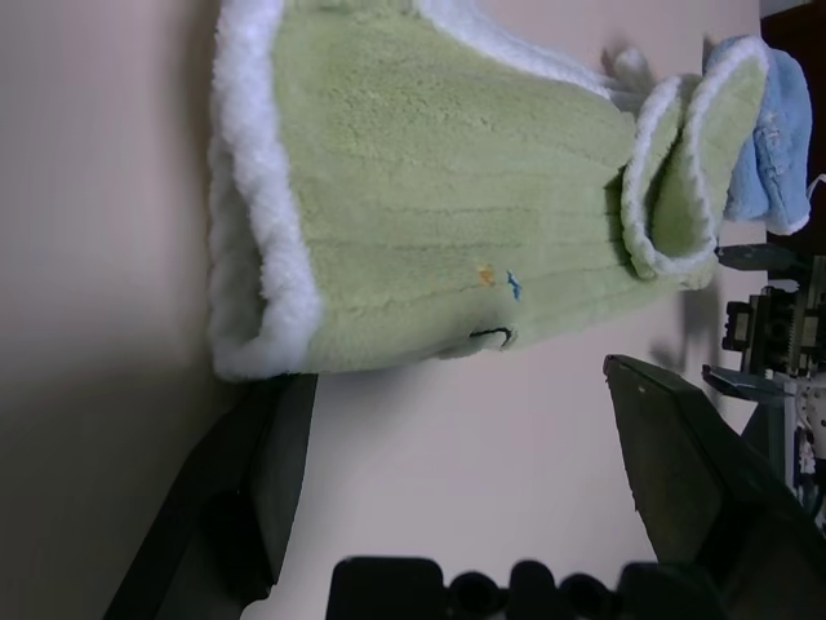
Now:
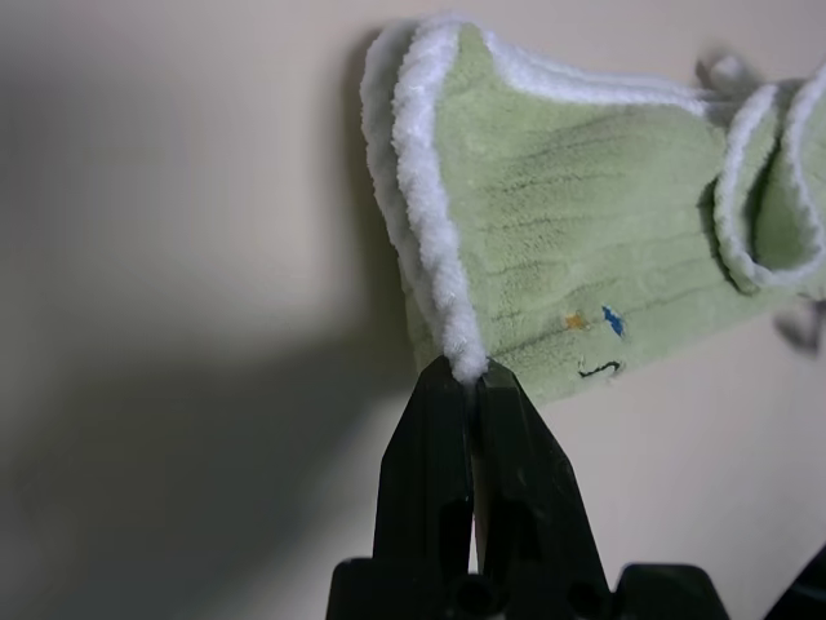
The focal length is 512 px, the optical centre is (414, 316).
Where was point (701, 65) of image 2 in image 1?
[606, 54]
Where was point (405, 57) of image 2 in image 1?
out of view
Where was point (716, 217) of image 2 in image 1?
[624, 202]
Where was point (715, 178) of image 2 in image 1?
[626, 163]
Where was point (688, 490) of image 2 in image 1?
[587, 468]
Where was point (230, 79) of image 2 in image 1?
out of view
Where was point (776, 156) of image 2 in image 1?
[676, 148]
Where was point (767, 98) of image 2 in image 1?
[672, 88]
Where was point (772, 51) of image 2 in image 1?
[665, 46]
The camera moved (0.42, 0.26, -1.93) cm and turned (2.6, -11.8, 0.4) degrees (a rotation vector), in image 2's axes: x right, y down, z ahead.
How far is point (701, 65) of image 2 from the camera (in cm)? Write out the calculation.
Match in image 1: (606, 54)
Lens distortion: small
Corrected for the turn = (606, 54) rotated by (-2.6, 11.8, -0.4) degrees = (730, 55)
Parallax in x = 730 - 701 = 29 px
Pixels from centre = 730 - 414 = 316 px
Depth = (focal length * move right - pixels from centre * move ahead) / parallax = (512 * 0.42 - 316 * (-1.93)) / 29 = (215.04 - (-609.88)) / 29 = 824.92 / 29 = 28.4 cm
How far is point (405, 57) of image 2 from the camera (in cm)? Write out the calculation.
Match in image 1: out of view, so can't triangulate
Depth: about 12.5 cm
